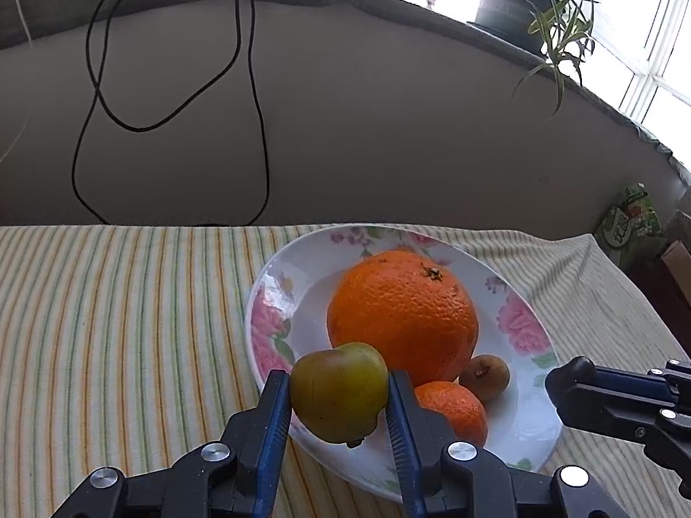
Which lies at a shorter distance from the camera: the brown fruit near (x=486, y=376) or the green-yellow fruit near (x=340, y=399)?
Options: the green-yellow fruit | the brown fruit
the green-yellow fruit
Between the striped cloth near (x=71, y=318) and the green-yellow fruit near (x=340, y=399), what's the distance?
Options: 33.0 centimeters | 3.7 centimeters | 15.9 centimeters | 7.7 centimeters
15.9 centimeters
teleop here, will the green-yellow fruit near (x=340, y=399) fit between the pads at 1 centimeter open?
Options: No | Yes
No
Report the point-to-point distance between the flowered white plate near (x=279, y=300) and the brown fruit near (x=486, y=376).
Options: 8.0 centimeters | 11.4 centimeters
11.4 centimeters
